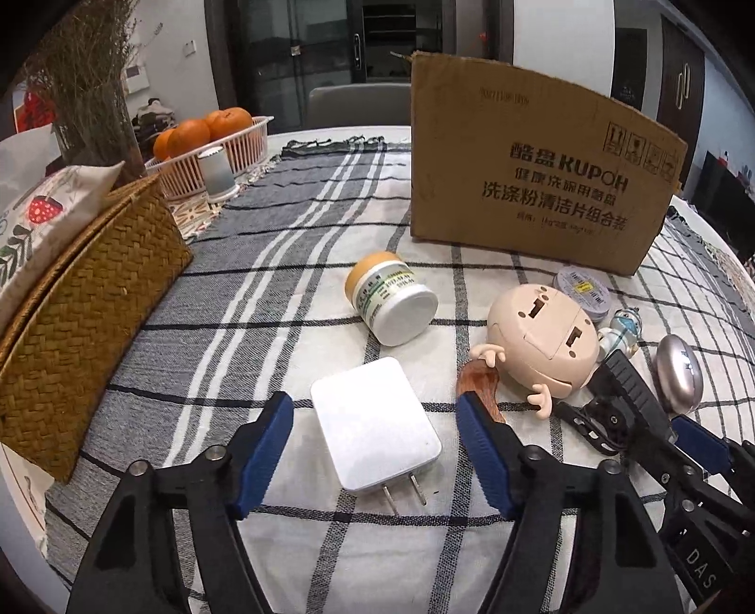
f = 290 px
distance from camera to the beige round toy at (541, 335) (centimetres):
12.3
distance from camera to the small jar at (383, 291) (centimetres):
14.4
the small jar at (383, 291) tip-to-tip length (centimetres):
5.2
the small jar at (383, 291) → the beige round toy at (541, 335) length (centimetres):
8.1
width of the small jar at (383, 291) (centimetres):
3.5
